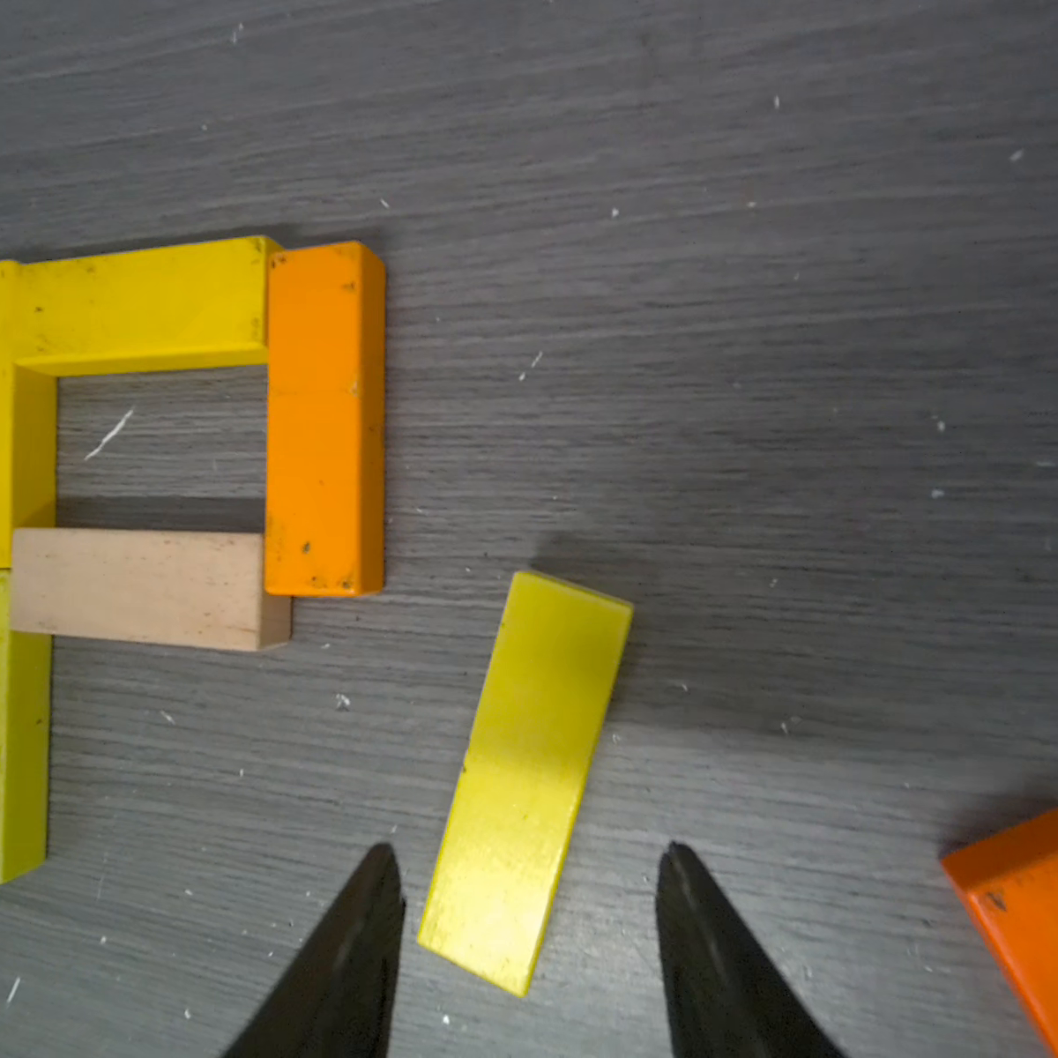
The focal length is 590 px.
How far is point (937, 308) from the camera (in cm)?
13.4
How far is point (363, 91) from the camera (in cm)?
17.4
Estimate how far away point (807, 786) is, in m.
0.137
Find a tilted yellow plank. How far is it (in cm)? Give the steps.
Pixel: (530, 778)
Edges: (471, 972), (576, 586)
Span in pixels = sqrt((576 - 471)^2 + (972 - 586)^2) = 400 px
Actual span: about 8.9 cm
Depth = focal length * actual span / span in pixels = 590 * 8.9 / 400 = 13.1 cm
